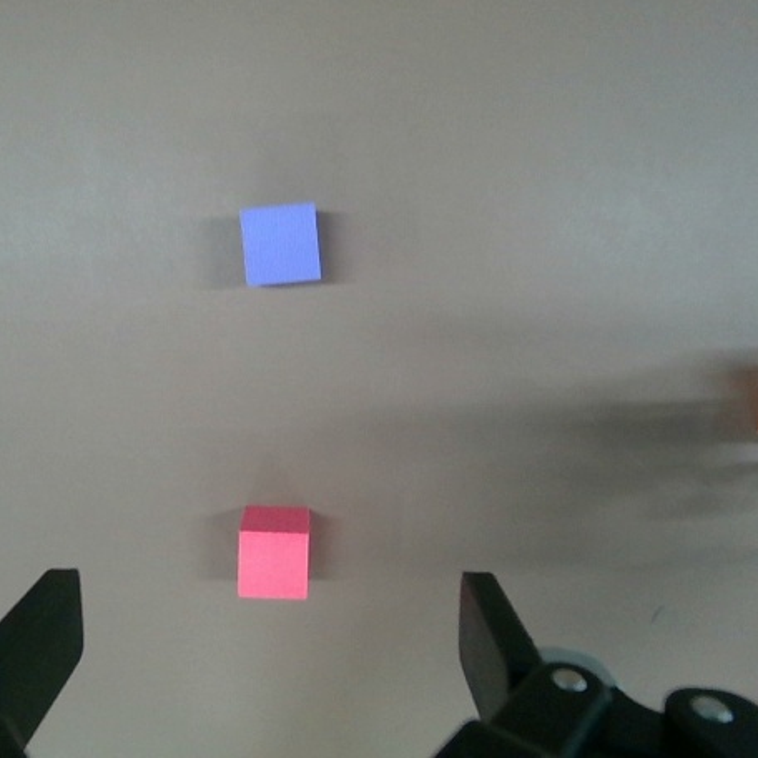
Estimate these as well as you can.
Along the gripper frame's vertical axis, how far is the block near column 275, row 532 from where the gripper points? down: 11.5 cm
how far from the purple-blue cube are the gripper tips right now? about 38.2 cm
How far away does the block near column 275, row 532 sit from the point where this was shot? about 55.4 cm
